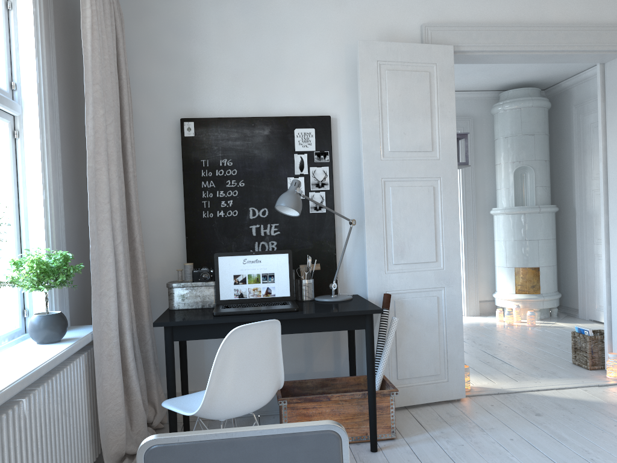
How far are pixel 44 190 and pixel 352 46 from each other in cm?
211

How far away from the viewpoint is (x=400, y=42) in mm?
3398

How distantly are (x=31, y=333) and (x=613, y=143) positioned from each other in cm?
392

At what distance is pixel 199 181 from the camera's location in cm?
335

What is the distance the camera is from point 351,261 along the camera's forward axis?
11.6ft

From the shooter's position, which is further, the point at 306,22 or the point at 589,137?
the point at 589,137

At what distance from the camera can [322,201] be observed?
344 centimetres

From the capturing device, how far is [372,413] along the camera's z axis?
9.20ft

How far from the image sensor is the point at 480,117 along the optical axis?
6760 mm

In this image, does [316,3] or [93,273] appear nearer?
[93,273]

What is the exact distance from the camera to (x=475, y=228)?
22.1 feet

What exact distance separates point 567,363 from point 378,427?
7.40ft

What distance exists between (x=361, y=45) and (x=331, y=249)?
4.24ft

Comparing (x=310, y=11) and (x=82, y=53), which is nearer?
(x=82, y=53)

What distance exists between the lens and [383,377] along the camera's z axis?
3.19 m

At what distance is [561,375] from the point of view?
4039 millimetres

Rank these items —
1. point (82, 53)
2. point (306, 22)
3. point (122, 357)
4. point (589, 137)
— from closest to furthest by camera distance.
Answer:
1. point (122, 357)
2. point (82, 53)
3. point (306, 22)
4. point (589, 137)

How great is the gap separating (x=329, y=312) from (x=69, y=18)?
84.5 inches

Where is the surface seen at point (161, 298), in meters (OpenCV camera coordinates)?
(-0.93, 0.36, 3.39)

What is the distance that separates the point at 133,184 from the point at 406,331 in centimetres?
190

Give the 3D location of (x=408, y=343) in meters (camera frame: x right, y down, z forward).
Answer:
(0.64, 0.66, 3.44)

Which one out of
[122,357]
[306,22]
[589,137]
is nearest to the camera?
[122,357]

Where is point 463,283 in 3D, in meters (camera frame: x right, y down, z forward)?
(1.96, 0.53, 6.76)
